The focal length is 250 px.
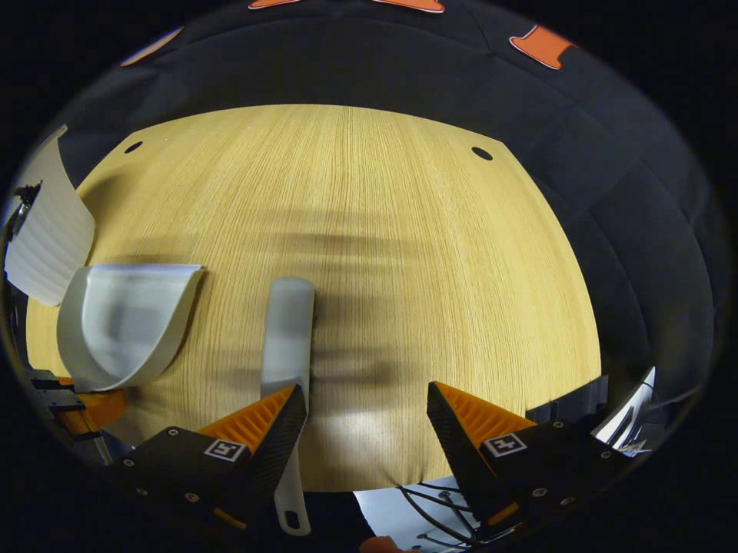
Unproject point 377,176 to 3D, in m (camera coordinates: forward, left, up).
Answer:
(0.319, -0.012, 0.159)

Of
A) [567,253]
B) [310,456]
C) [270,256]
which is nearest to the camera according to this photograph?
[310,456]

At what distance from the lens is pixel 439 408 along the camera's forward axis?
118 millimetres

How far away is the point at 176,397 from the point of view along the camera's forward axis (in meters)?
0.14

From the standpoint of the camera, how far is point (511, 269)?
281mm

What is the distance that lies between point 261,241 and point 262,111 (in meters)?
0.42

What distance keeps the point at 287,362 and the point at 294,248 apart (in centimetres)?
13.3

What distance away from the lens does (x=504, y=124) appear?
456 mm

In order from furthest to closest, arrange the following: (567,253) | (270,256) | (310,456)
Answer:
(567,253)
(270,256)
(310,456)

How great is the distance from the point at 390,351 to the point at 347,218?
16.8 centimetres

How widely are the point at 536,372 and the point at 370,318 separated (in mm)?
214

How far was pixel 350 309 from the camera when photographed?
0.726 ft

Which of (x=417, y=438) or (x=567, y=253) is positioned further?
(x=567, y=253)

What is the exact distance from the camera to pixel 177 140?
0.31 m

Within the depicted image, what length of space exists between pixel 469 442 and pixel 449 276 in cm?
20.5

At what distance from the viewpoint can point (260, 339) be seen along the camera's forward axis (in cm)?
19.2

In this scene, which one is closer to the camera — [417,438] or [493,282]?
[417,438]

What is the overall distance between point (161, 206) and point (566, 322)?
595 millimetres

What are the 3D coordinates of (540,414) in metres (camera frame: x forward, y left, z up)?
(0.188, -0.202, -0.178)

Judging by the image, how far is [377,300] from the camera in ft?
0.76

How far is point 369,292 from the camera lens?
23.3cm

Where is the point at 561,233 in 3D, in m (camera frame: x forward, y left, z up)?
(0.357, -0.368, 0.096)
